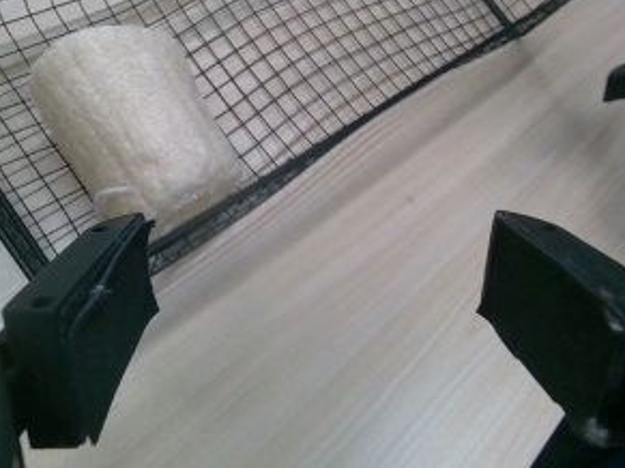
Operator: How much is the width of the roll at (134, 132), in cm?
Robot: Roughly 5.7 centimetres.
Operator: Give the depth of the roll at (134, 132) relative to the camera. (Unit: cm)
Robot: Approximately 17.1 centimetres.
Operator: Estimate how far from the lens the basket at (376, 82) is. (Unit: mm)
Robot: That's 296 millimetres.
